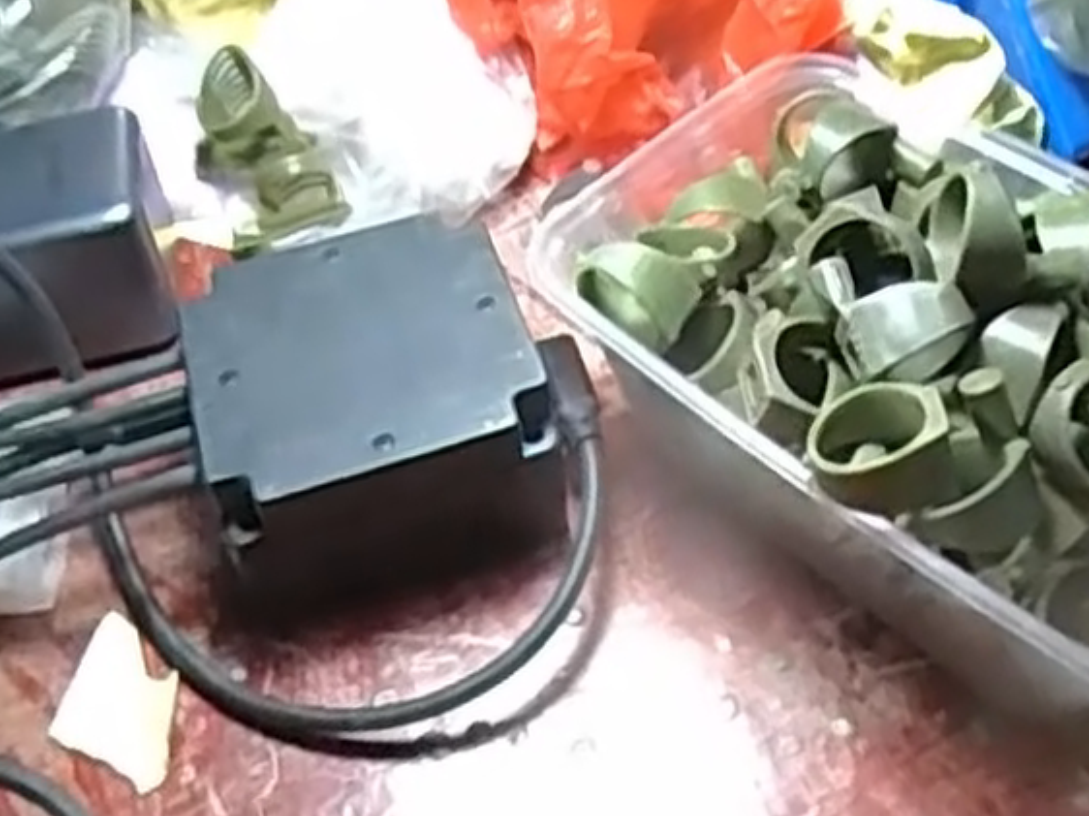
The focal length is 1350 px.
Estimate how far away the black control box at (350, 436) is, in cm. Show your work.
Edge pixels: (197, 458), (551, 373)
Actual size ≈ 8.8 cm
Size in pixels = √((551 − 197)² + (458 − 373)²) = 364 px
Depth = focal length × actual size / size in pixels = 1350 × 8.8 / 364 = 32.6 cm
